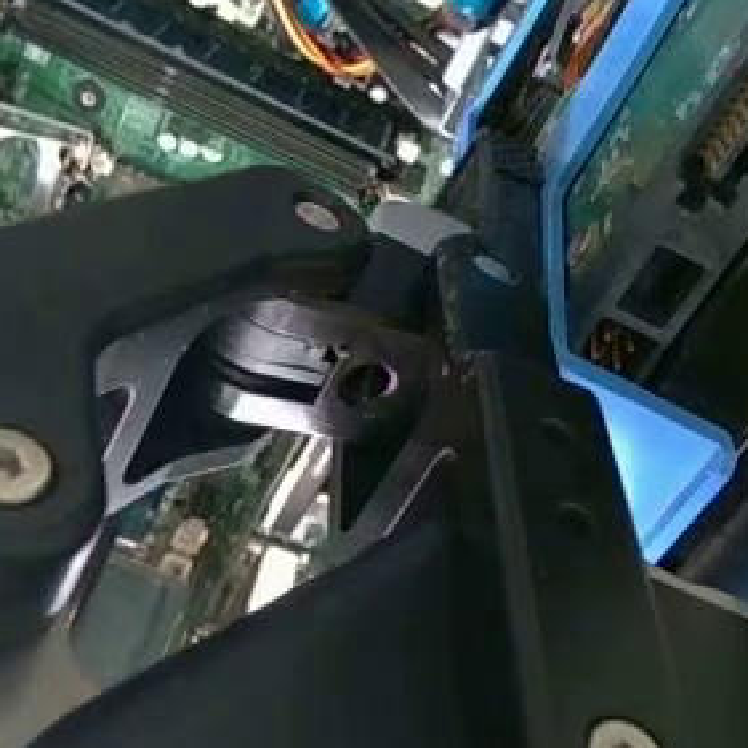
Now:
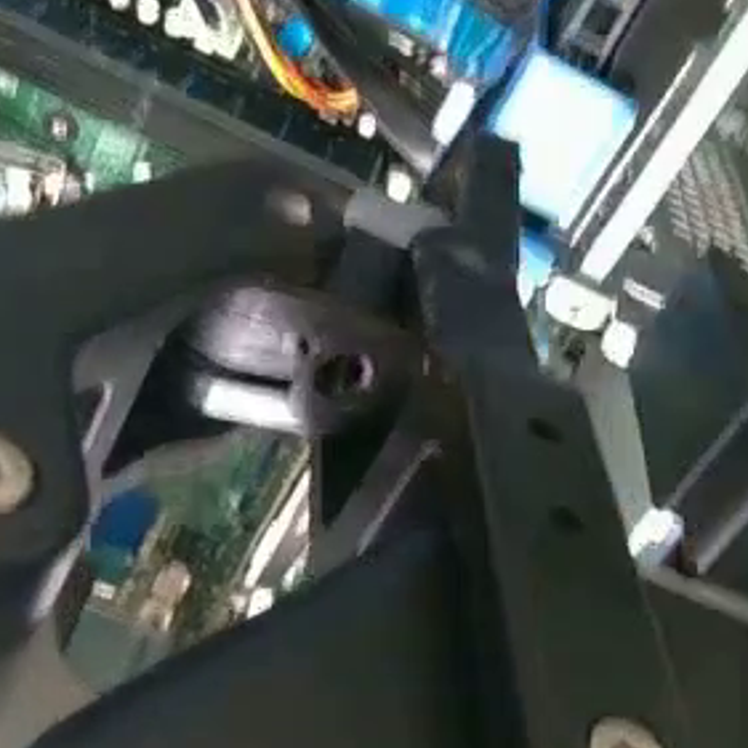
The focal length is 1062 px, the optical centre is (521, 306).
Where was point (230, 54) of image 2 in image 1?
[250, 23]
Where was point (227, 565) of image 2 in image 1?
[245, 513]
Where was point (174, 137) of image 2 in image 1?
[196, 106]
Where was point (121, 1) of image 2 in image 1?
out of view
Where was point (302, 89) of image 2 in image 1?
[318, 55]
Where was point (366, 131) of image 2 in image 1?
[377, 97]
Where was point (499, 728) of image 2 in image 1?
on the gripper
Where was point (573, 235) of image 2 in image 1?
hidden
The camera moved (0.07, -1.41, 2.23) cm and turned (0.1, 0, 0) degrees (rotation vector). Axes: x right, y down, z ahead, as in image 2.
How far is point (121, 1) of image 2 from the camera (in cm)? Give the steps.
In image 1: out of view, so can't triangulate
Depth ≈ 31.9 cm
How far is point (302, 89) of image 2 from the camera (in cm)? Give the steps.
In image 1: (318, 55)
Lens distortion: small
Corrected for the turn = (318, 55) rotated by (-0.1, 0, 0) degrees = (318, 57)
Shift in y = 57 − 89 = -32 px
Pixels from centre = 57 − 306 = -249 px
Depth = (focal length × move down − pixels from centre × move ahead) / shift = (1062 × (-1.41) − (-249) × 2.23) / (-32) = (-1497.42 − (-555.27)) / (-32) = -942.15 / (-32) = 29.4 cm
